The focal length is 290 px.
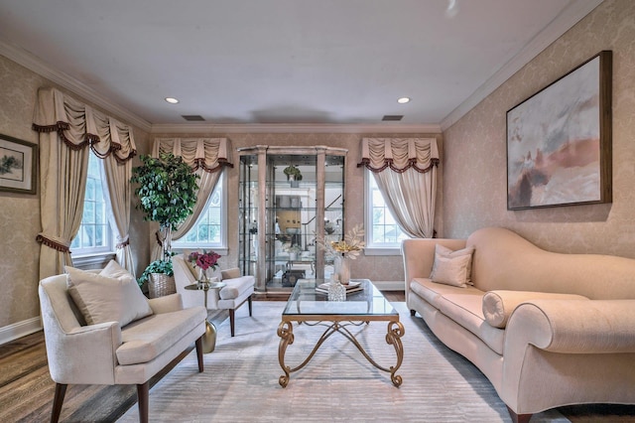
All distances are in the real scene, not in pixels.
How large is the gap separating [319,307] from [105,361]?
1.32 m

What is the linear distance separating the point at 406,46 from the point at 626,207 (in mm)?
2028

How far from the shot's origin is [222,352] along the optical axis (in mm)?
2553

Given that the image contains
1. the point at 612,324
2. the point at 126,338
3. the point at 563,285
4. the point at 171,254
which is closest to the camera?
the point at 612,324

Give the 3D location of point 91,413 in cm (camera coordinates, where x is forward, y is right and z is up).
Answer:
(173, -133, -119)

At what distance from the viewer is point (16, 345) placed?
262cm

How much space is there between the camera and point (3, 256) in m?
2.64

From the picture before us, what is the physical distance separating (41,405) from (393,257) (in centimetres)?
427

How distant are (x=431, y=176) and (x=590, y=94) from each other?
269 centimetres

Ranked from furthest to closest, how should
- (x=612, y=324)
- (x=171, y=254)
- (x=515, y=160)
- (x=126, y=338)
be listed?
(x=171, y=254)
(x=515, y=160)
(x=126, y=338)
(x=612, y=324)

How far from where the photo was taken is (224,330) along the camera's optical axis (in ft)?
10.0

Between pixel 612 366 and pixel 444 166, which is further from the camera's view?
pixel 444 166

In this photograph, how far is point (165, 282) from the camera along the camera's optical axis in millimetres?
4035

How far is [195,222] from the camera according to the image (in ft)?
15.4

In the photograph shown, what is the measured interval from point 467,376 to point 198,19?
338cm

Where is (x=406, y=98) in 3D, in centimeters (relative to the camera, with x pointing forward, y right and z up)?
(380, 115, 145)

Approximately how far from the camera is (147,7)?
85.3 inches

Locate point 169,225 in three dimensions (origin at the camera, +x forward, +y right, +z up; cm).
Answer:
(423, -213, -21)

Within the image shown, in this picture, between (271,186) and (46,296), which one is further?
(271,186)

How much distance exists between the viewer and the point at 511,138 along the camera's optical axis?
2.97 metres

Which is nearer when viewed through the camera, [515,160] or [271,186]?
[515,160]

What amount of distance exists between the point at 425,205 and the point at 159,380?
4.09 metres

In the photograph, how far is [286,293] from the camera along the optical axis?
14.7 feet
